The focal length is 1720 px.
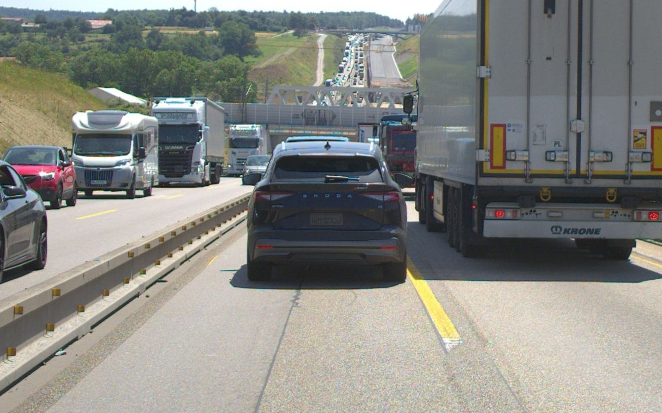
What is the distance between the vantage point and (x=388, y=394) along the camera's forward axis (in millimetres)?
10635

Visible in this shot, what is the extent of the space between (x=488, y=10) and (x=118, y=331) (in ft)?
30.5

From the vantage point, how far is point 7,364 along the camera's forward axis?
10.6 metres

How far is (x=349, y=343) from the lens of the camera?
13447 mm

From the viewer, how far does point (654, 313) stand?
53.3 feet

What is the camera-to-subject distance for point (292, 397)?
34.3 ft

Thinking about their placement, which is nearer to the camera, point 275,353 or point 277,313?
point 275,353

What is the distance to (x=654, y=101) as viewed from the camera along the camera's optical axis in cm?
2114

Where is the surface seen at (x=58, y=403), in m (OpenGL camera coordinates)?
(-1.62, -1.16, -10.25)

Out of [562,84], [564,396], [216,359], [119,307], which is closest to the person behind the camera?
[564,396]

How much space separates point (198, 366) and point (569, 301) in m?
6.50

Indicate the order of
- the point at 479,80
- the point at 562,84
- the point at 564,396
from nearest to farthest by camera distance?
the point at 564,396, the point at 562,84, the point at 479,80

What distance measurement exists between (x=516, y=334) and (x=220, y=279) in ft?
20.6

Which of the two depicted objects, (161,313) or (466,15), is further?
(466,15)

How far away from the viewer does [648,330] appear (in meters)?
14.7

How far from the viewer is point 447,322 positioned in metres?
15.0

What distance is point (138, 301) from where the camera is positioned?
53.8ft

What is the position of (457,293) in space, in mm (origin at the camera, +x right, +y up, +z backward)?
(1349, -914, -18271)

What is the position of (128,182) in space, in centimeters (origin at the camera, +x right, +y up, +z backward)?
(-636, 74, -5407)

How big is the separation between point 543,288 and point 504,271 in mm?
2598

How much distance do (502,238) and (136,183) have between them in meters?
31.6

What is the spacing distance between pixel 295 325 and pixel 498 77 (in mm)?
7101
